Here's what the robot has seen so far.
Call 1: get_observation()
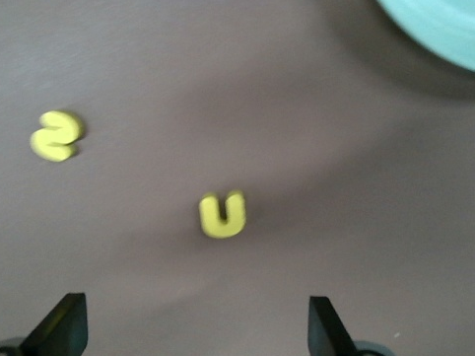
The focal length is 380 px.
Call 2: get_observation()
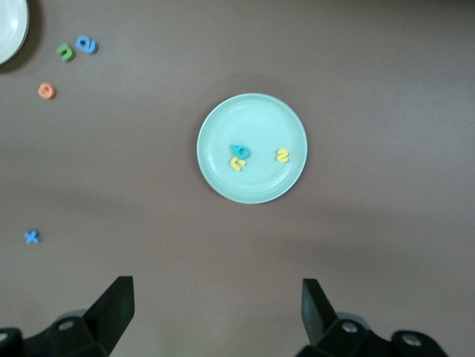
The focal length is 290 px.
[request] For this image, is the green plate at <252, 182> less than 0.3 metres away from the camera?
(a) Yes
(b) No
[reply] (b)
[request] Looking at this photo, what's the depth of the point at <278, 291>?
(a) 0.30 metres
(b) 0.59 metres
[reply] (b)
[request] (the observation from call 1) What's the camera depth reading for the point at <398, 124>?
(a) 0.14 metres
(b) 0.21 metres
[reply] (b)
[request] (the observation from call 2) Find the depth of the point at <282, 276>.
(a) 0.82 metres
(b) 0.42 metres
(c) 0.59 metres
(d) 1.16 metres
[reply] (c)
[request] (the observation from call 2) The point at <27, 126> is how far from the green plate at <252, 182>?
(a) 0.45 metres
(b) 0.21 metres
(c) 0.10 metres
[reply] (a)
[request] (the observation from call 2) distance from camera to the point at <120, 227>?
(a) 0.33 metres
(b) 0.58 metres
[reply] (b)
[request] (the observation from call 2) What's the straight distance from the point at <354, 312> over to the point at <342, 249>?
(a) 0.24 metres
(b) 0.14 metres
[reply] (b)
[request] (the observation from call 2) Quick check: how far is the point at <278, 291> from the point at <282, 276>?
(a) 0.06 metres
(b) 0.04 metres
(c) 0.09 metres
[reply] (b)
